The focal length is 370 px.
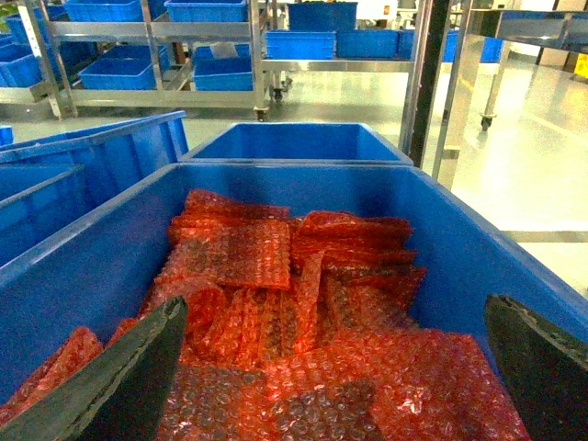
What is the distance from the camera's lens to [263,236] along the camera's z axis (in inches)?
17.09

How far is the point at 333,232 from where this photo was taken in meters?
0.445

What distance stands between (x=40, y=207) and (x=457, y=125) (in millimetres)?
751

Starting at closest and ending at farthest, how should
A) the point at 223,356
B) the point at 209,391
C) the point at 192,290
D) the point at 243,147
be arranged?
the point at 209,391
the point at 223,356
the point at 192,290
the point at 243,147

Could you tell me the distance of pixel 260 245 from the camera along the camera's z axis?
41.8 centimetres

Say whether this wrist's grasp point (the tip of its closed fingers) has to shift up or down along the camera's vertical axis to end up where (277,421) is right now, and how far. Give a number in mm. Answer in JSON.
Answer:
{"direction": "down", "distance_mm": 96}

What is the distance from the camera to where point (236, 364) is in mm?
271

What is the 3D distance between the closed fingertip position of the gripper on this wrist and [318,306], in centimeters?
28.2

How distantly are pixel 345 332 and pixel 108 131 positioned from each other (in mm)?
523

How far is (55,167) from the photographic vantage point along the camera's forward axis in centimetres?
53.5

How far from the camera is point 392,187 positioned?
53.2 cm

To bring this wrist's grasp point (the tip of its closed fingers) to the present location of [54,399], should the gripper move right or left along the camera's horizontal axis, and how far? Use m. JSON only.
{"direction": "left", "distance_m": 0.052}

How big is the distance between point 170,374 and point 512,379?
84 mm

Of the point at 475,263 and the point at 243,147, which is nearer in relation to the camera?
the point at 475,263

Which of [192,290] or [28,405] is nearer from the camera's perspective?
[28,405]

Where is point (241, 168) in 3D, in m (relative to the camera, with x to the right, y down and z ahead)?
(-0.083, -0.083, 0.521)

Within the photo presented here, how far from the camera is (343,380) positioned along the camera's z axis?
242 millimetres

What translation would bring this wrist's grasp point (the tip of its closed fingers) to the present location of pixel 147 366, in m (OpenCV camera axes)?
(-0.042, 0.007, -0.023)

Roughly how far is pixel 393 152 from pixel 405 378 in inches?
17.85

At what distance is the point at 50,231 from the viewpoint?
0.459m

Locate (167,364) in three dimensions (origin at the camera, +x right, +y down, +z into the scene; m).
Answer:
(-0.032, 0.033, 0.088)

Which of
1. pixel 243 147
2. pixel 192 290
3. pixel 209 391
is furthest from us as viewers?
pixel 243 147

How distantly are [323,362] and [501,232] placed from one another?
0.177m

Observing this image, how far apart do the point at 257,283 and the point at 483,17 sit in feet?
2.221

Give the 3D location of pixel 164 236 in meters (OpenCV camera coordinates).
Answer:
(-0.166, 0.012, 0.454)

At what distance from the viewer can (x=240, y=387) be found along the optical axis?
0.800 ft

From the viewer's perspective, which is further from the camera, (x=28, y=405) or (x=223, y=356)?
(x=223, y=356)
